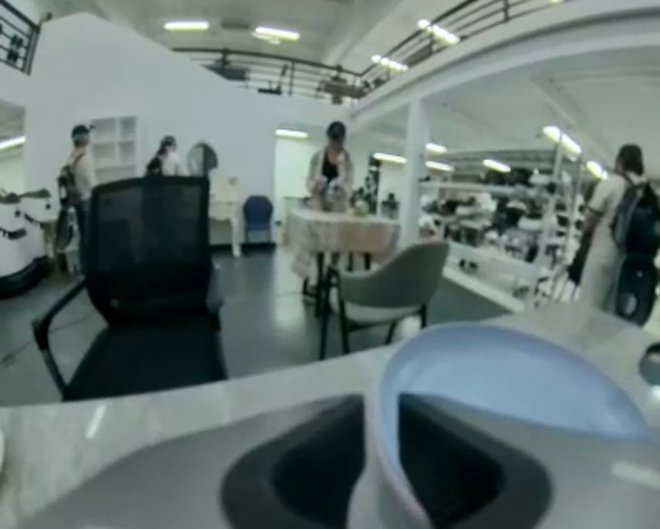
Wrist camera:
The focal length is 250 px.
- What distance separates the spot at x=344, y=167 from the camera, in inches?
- 84 in
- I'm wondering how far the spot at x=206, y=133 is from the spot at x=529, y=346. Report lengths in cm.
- 389 cm
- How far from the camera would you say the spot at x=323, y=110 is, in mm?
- 4745 mm
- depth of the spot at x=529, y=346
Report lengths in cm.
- 21 cm
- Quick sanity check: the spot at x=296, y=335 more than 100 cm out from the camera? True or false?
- True
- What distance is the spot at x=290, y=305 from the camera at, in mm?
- 2102 mm
